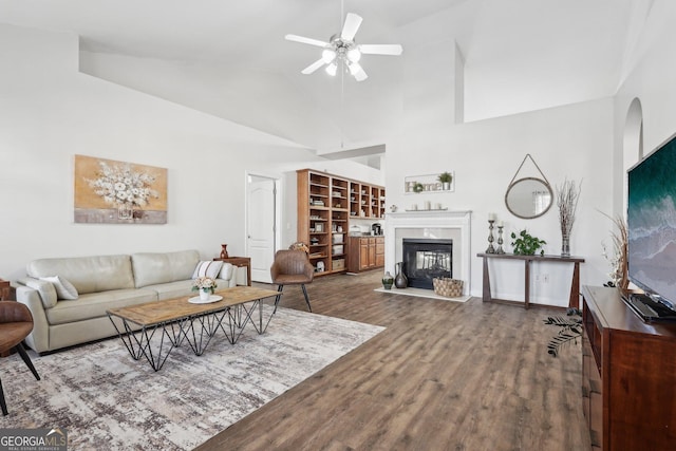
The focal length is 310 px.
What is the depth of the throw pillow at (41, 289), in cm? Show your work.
Endpoints: (25, 277), (55, 305)
Physical size ≈ 36.7 cm
Size in pixels = √((55 - 25)² + (305 - 277)²) = 41 px
Depth = focal length · physical size / size in pixels = 310 · 36.7 / 41 = 277.5 cm
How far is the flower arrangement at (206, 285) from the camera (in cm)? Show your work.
Endpoints: (193, 285), (217, 285)
Physical size ≈ 22.6 cm
Size in pixels = 217 - 193 = 24 px
Depth = focal length · physical size / size in pixels = 310 · 22.6 / 24 = 291.9 cm
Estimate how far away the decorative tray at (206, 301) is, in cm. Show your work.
Endpoints: (187, 301), (223, 298)
Physical size ≈ 33.9 cm
Size in pixels = √((223 - 187)² + (301 - 298)²) = 36 px
Depth = focal length · physical size / size in pixels = 310 · 33.9 / 36 = 291.9 cm
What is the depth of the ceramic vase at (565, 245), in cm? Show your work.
Endpoints: (565, 234), (565, 256)
Physical size ≈ 30.4 cm
Size in pixels = 256 - 234 = 22 px
Depth = focal length · physical size / size in pixels = 310 · 30.4 / 22 = 428.4 cm
